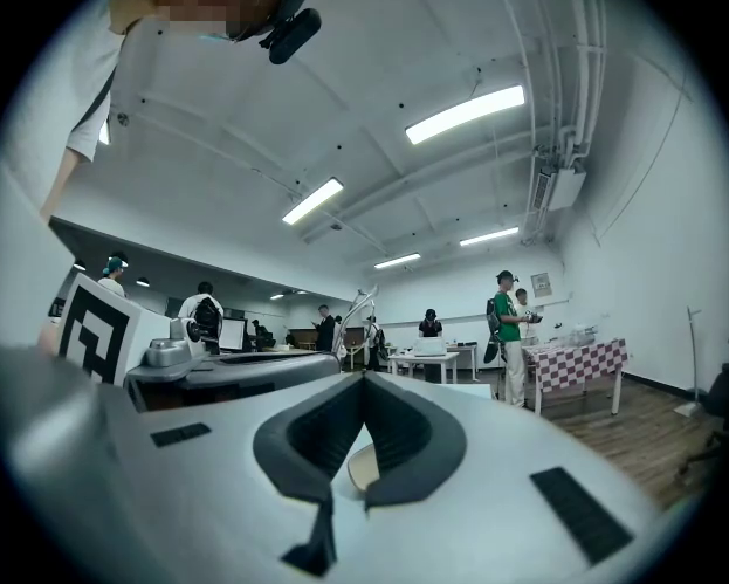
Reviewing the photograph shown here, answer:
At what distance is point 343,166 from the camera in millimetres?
2454

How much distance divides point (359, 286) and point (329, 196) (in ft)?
12.186

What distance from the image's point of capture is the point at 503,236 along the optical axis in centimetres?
343.7

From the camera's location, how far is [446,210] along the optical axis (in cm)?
317.4

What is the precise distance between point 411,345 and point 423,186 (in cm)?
400.1

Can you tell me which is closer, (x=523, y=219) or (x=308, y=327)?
(x=523, y=219)

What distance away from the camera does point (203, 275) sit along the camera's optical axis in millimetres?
4595

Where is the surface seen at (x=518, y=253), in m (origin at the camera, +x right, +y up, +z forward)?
(3.798, 0.932, 3.486)

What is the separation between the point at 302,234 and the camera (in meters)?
4.036

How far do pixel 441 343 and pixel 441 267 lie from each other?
10.262ft

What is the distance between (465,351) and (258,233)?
5480mm

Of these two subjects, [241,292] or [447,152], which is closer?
[447,152]

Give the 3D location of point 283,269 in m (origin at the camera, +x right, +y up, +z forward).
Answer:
(-1.797, 0.491, 3.725)

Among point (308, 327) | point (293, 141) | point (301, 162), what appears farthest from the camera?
point (308, 327)

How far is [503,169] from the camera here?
2041 millimetres

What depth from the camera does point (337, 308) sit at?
19.311ft

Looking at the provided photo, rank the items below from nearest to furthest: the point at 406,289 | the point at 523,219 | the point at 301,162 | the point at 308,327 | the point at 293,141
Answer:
1. the point at 293,141
2. the point at 301,162
3. the point at 523,219
4. the point at 406,289
5. the point at 308,327

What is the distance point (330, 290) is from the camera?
184.07 inches

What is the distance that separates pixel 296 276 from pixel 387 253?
2.285m

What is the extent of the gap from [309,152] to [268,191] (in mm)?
1167

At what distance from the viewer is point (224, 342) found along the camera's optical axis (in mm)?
1900

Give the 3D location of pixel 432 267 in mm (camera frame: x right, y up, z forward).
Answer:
(1947, 702, 4866)

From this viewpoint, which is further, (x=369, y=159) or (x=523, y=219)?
(x=523, y=219)
